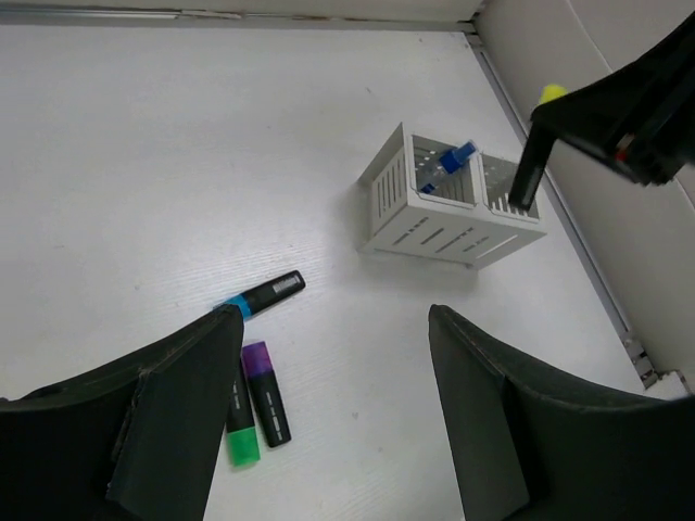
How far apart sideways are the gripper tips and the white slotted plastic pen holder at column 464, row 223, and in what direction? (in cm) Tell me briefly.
Probably 13.1 cm to the right.
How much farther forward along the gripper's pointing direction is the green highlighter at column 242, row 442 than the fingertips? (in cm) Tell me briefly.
Roughly 4.2 cm.
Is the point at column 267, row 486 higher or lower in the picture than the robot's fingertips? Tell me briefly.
The point at column 267, row 486 is lower in the picture.
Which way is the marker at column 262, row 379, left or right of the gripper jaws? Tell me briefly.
The marker at column 262, row 379? left.
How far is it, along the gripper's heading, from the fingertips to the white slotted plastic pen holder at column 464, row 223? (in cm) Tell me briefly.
Close to 24.7 cm.
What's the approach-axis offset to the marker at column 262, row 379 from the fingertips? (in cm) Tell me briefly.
10.0 cm ahead.
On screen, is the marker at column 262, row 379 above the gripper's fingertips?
No.
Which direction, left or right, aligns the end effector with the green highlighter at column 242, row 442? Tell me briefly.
The green highlighter at column 242, row 442? left.
